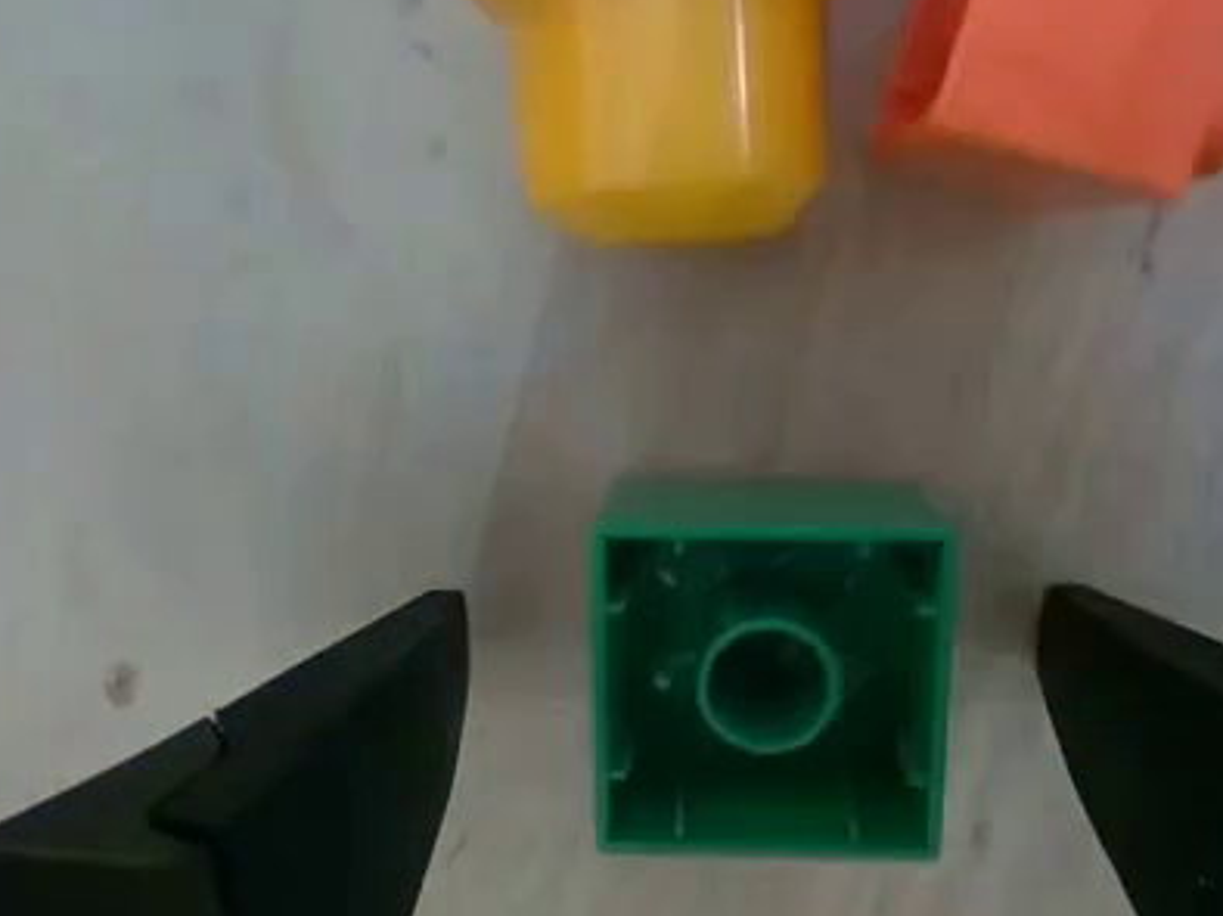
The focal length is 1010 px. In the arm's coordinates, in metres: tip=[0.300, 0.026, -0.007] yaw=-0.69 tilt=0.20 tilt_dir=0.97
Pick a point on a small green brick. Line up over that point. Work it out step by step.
Small green brick: at (771, 666)
Going straight down, the gripper lands at: (746, 619)
Error right in the picture: about 0.002 m
Error up in the picture: about 0.001 m
Picture right, in the arm's axes = (cos(yaw), sin(yaw)) = (cos(-0.69), sin(-0.69)) = (0.771, -0.637)
Picture up, in the arm's axes = (-sin(yaw), cos(yaw)) = (0.637, 0.771)
Move = error right * picture right + error up * picture up = 0.002 * (0.771, -0.637) + 0.001 * (0.637, 0.771) = (0.002, -0.001) m
Goal = tip + move = (0.300, 0.026) + (0.002, -0.001) = (0.302, 0.025) m
Distance to move = sqrt(0.002^2 + (-0.001)^2) = 0.002 m
Already lined up (within 0.02 m)? 0.002 < 0.02, so yes
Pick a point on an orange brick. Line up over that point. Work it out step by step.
Orange brick: at (1097, 17)
Going straight down, the gripper lands at: (746, 619)
Error right in the picture: about 0.021 m
Error up in the picture: about 0.053 m
Picture right, in the arm's axes = (cos(yaw), sin(yaw)) = (cos(-0.69), sin(-0.69)) = (0.771, -0.637)
Picture up, in the arm's axes = (-sin(yaw), cos(yaw)) = (0.637, 0.771)
Move = error right * picture right + error up * picture up = 0.021 * (0.771, -0.637) + 0.053 * (0.637, 0.771) = (0.050, 0.027) m
Goal = tip + move = (0.300, 0.026) + (0.050, 0.027) = (0.350, 0.053) m
Distance to move = sqrt(0.050^2 + 0.027^2) = 0.057 m
Already lined up (within 0.02 m)? 0.057 >= 0.02, so no
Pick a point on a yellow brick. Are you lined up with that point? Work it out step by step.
Yellow brick: at (662, 32)
Going straight down, the gripper lands at: (746, 619)
Error right in the picture: about -0.008 m
Error up in the picture: about 0.053 m
Picture right, in the arm's axes = (cos(yaw), sin(yaw)) = (cos(-0.69), sin(-0.69)) = (0.771, -0.637)
Picture up, in the arm's axes = (-sin(yaw), cos(yaw)) = (0.637, 0.771)
Move = error right * picture right + error up * picture up = -0.008 * (0.771, -0.637) + 0.053 * (0.637, 0.771) = (0.028, 0.046) m
Goal = tip + move = (0.300, 0.026) + (0.028, 0.046) = (0.328, 0.072) m
Distance to move = sqrt(0.028^2 + 0.046^2) = 0.054 m
Lined up (within 0.02 m)? 0.054 >= 0.02, so no
